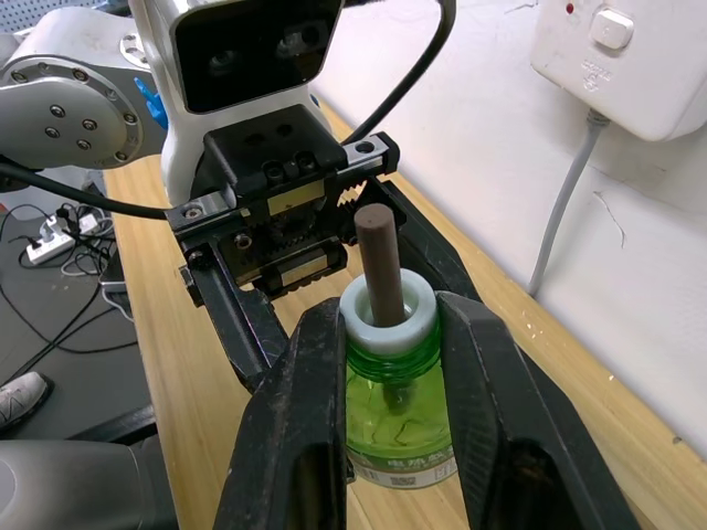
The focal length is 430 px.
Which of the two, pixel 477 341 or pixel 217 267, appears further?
pixel 217 267

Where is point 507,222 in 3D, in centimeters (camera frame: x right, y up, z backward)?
(12.9, 3.2, -36.6)

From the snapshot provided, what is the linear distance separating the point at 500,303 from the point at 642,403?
0.110 metres

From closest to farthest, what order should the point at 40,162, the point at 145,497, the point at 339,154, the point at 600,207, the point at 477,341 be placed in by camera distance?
the point at 477,341 < the point at 339,154 < the point at 40,162 < the point at 600,207 < the point at 145,497

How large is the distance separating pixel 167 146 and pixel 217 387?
0.209m

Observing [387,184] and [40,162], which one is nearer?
[387,184]

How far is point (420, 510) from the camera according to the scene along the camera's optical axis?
0.805 feet

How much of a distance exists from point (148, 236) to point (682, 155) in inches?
16.13

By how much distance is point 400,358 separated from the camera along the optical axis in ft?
0.290

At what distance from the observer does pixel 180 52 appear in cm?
10.5

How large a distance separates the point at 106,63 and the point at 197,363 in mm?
210

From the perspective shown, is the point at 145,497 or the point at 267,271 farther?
the point at 145,497

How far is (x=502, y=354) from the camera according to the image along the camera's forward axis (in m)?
0.071

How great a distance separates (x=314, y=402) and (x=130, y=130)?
0.617 feet

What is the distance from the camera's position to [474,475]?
69 millimetres

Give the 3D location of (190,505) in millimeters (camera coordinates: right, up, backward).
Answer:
(-98, -146, -256)

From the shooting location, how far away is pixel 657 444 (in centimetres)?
26.4

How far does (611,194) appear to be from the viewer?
0.851ft

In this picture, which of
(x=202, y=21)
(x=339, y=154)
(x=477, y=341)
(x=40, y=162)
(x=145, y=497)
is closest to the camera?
(x=477, y=341)

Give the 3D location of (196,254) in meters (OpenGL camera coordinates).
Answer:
(-0.047, 0.002, -0.127)

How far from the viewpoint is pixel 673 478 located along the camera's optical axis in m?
0.252

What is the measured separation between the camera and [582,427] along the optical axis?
0.062 m
